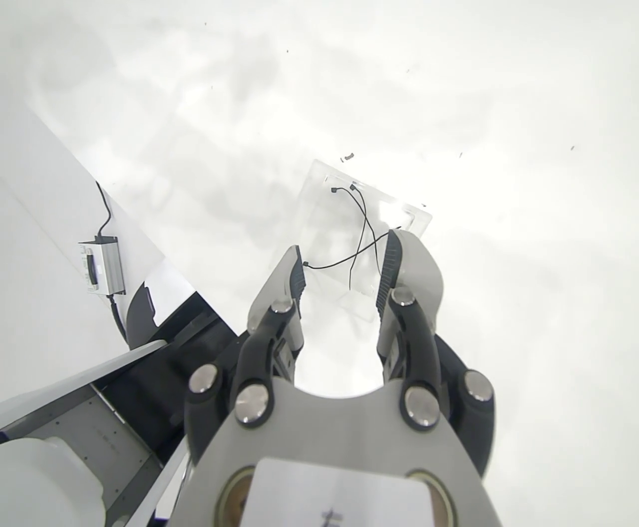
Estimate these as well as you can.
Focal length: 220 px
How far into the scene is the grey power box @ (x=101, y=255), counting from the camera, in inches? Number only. 39.7
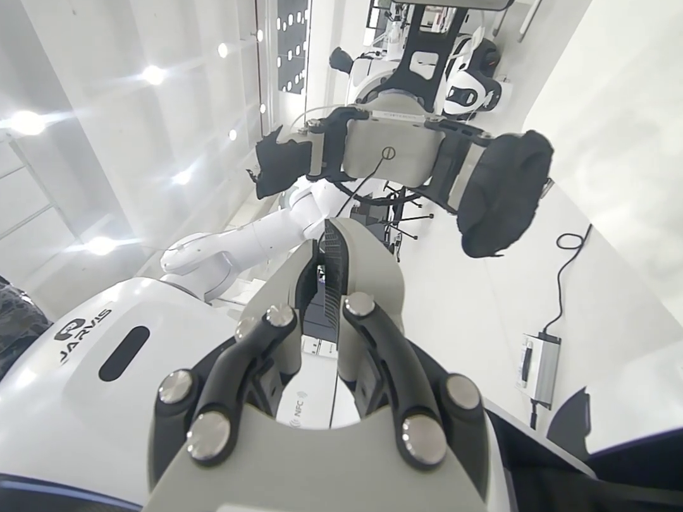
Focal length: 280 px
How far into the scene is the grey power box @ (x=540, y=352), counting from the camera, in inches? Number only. 45.9
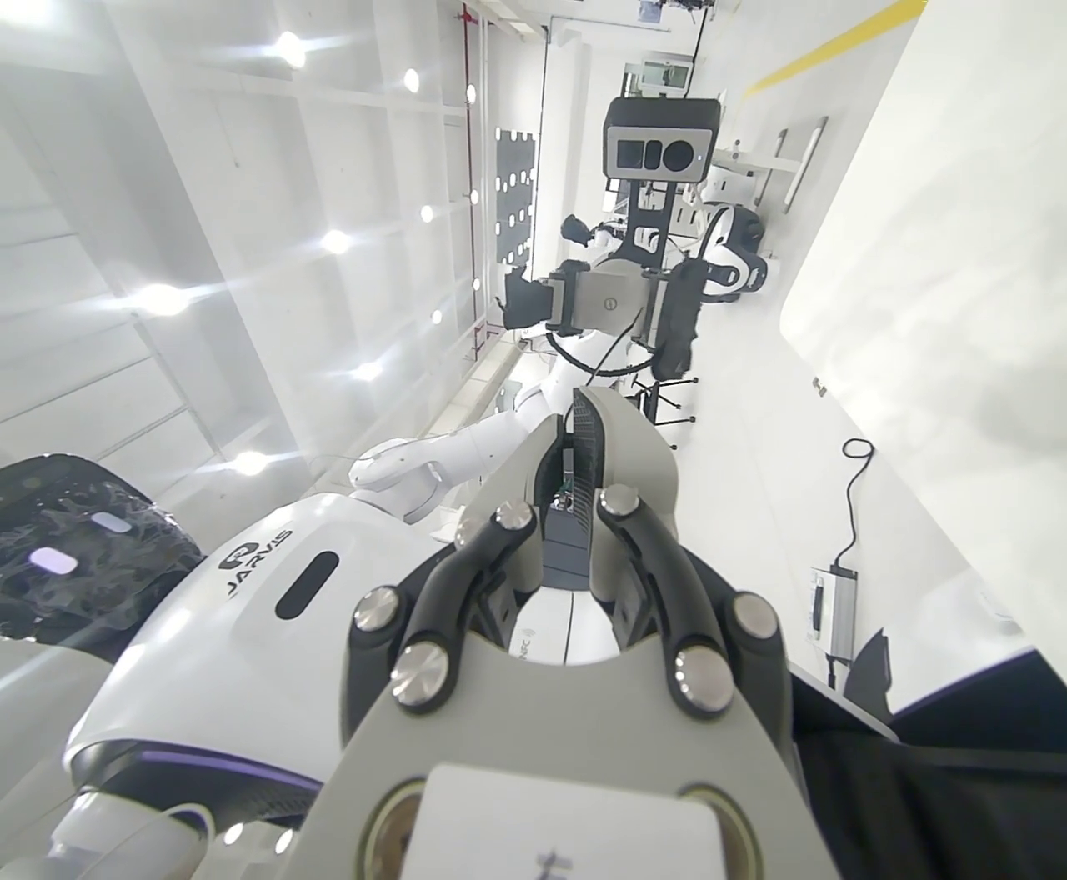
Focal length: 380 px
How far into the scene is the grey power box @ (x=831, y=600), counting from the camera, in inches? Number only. 47.3
